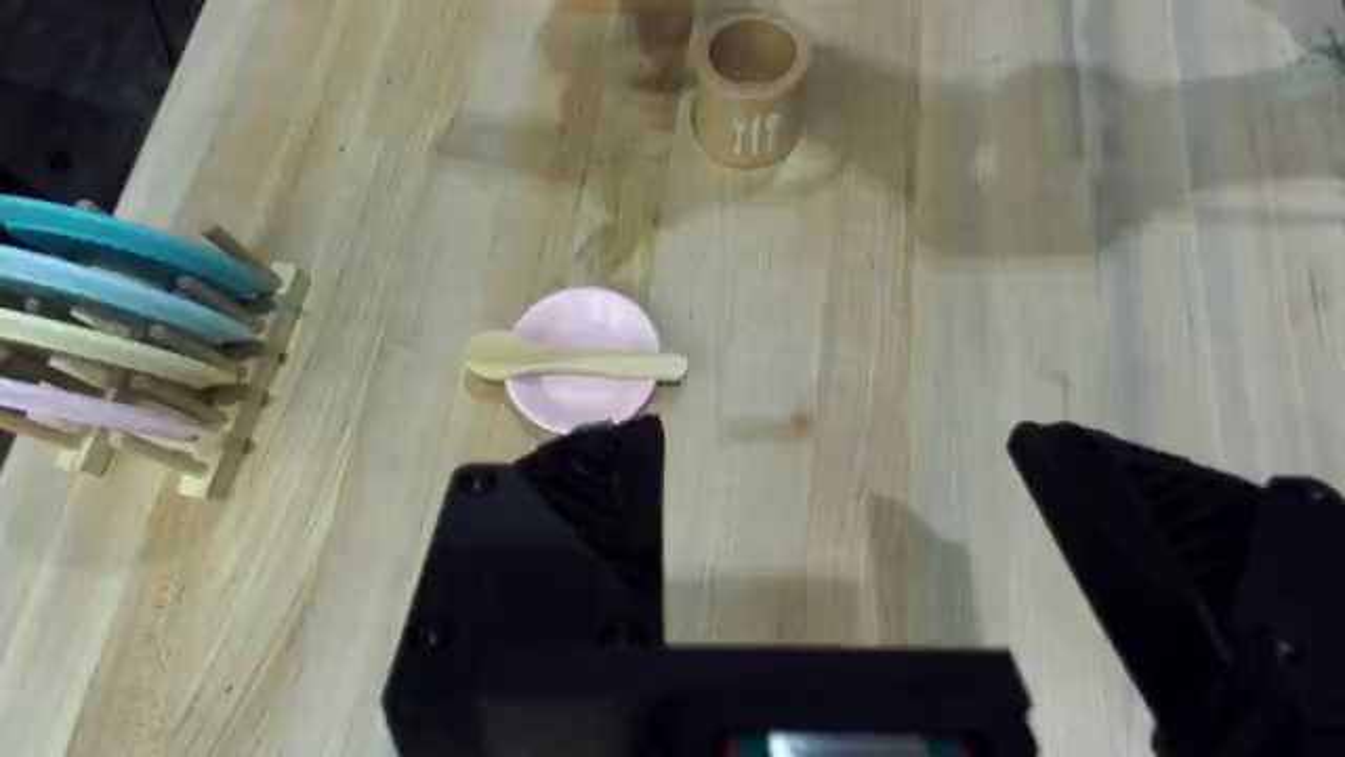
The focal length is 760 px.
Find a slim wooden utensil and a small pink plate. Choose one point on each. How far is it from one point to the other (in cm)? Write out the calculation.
Slim wooden utensil: at (578, 364), depth ≈ 37.8 cm
Small pink plate: at (585, 316), depth ≈ 39.5 cm
Gap in the image plane ≈ 2.5 cm
Depth gap = 39.5 - 37.8 = 1.7 cm
Total distance = sqrt(gap in the image plane^2 + depth gap^2) = sqrt(2.5^2 + 1.7^2) = 3.0 cm
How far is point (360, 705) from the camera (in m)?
0.342
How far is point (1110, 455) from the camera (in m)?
0.151
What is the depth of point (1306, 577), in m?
0.115
